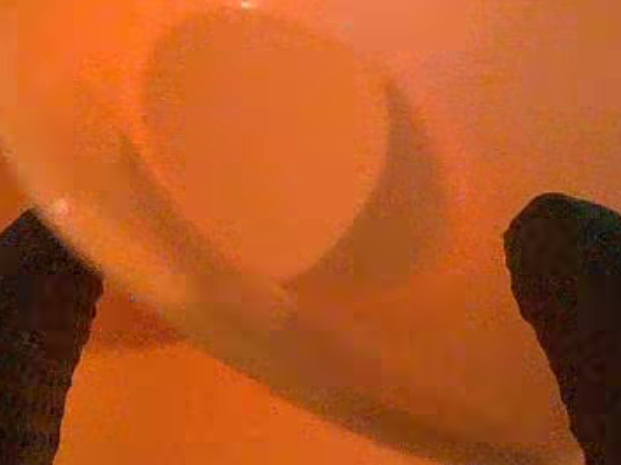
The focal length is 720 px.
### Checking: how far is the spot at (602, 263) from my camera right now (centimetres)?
Around 8.8 centimetres

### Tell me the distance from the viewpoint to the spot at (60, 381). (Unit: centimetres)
Around 8.1 centimetres

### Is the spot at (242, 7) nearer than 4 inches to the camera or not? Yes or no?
No

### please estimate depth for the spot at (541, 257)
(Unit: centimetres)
Around 10.0 centimetres

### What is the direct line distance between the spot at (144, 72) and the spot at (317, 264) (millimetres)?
Around 53 millimetres

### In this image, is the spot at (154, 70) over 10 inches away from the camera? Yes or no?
No

